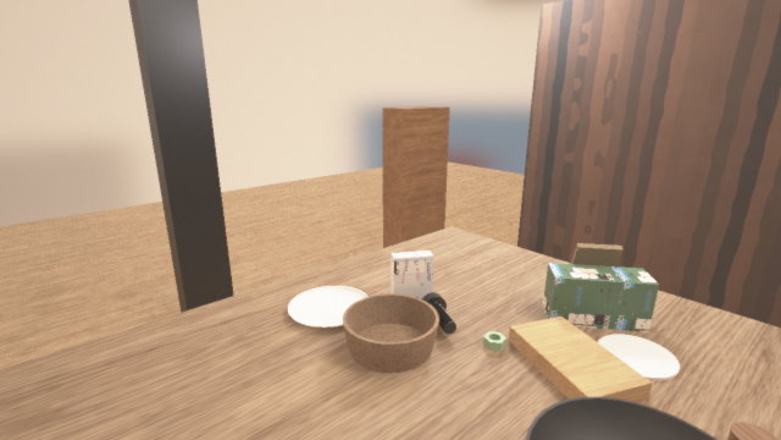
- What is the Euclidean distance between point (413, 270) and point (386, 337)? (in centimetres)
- 11 cm
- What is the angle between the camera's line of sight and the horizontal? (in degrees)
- 17°
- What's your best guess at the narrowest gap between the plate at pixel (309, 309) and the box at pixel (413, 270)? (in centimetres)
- 3 cm
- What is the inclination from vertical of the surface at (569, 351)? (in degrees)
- 90°
